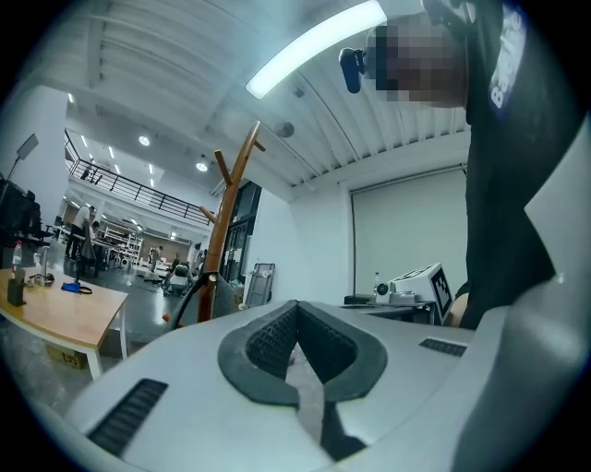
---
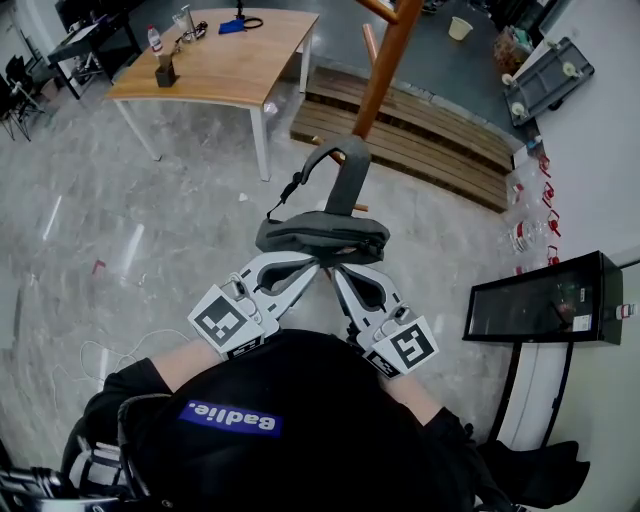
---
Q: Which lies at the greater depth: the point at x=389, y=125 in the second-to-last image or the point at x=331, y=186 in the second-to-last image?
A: The point at x=331, y=186 in the second-to-last image
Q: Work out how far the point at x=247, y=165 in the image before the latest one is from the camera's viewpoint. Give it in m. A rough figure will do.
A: 2.0 m
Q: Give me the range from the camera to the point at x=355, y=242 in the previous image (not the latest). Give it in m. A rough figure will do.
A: 2.0 m
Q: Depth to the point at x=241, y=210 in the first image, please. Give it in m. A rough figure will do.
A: 4.7 m
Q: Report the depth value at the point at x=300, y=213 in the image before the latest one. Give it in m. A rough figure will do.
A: 2.6 m
